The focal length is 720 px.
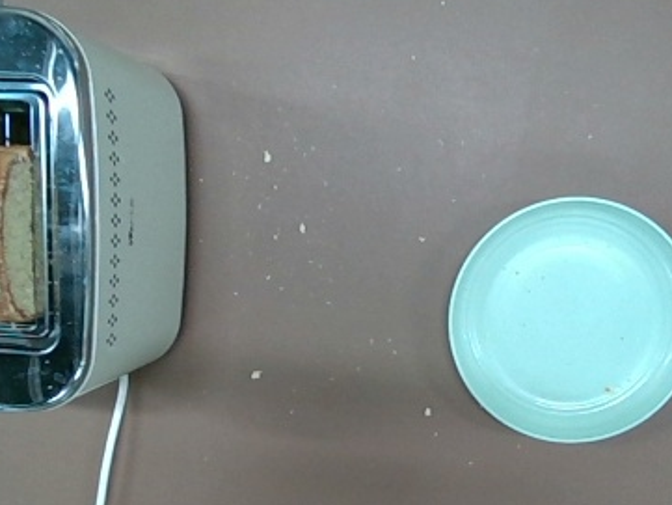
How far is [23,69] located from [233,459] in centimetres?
35.4

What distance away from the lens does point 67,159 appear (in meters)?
0.45

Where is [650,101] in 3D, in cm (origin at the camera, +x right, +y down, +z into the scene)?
(24.8, -11.9, 56.3)

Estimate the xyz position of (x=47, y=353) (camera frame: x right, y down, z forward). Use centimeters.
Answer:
(-17.9, 6.3, 45.7)

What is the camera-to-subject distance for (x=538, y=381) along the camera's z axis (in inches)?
22.79

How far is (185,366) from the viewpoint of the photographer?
2.072 feet

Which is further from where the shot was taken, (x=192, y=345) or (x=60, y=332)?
(x=192, y=345)

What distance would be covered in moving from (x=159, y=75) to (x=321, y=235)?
0.18 m

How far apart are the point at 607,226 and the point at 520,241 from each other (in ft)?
0.23

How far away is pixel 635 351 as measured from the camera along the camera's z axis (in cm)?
56.6

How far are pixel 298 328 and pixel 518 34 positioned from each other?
29.7 centimetres

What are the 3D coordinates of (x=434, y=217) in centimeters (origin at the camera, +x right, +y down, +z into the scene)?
(8.1, -2.8, 59.3)

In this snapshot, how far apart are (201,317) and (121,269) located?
0.474ft

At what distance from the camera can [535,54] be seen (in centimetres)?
57.5

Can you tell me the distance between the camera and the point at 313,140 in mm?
605

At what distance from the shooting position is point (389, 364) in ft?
1.98

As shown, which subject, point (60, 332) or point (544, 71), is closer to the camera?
point (60, 332)

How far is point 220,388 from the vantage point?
24.72 inches

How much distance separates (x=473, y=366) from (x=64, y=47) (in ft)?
1.21

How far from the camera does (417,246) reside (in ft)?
1.96

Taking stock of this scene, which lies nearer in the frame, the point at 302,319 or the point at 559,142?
the point at 559,142

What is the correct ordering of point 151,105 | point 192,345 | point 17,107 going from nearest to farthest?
point 17,107, point 151,105, point 192,345

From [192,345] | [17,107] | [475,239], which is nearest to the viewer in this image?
[17,107]
